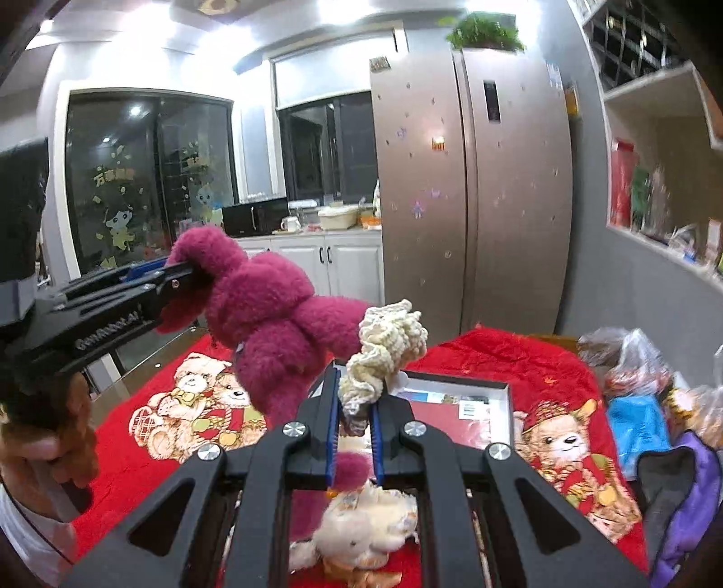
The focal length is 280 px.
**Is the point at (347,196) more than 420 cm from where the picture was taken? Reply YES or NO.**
NO

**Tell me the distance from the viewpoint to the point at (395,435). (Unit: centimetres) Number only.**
8.0

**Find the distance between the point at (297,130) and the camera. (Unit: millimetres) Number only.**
2004

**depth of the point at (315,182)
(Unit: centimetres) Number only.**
215.6

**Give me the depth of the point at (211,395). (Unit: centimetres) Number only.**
46.8

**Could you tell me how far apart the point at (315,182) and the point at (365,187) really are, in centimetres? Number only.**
45.5

